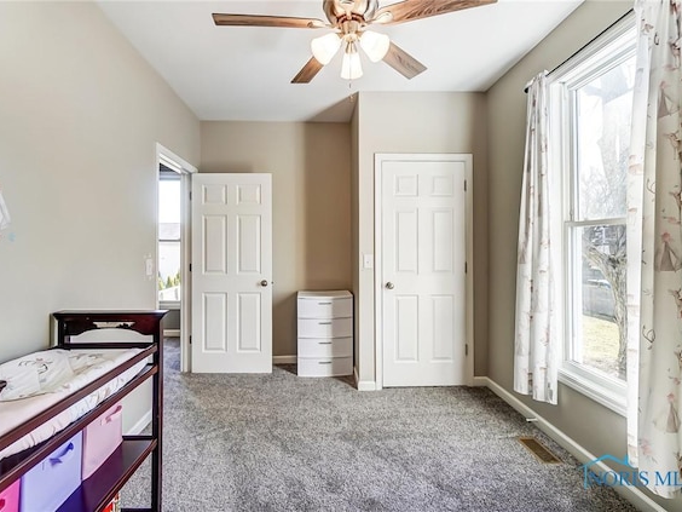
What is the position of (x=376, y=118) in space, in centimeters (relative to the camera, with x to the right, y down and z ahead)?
(30, -119, 301)

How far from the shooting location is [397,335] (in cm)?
305

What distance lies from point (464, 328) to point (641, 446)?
1670 mm

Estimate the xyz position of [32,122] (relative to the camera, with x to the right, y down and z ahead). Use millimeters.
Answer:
(-1275, -549, 1367)

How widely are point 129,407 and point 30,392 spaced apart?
1.42m

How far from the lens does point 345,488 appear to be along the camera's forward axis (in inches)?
68.7

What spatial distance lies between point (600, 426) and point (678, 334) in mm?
827

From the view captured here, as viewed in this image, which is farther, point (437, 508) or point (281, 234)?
point (281, 234)

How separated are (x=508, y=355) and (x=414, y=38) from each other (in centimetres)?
238

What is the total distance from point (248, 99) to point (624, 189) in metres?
2.79

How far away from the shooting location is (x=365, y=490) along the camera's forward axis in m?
1.74

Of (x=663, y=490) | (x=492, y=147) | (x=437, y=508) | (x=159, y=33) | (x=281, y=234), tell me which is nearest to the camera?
(x=663, y=490)

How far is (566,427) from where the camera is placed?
2130 millimetres

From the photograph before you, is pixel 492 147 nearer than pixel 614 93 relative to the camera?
No

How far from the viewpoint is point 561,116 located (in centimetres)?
222

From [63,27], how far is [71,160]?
60cm

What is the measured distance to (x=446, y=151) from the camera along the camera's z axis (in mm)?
3054

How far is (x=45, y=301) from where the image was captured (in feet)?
4.76

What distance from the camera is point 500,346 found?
290 centimetres

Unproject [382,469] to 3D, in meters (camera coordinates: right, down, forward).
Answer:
(0.23, 1.17, 1.91)

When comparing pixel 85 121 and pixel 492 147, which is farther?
pixel 492 147

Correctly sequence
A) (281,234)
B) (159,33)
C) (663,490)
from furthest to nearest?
(281,234) → (159,33) → (663,490)

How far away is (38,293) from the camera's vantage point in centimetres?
141
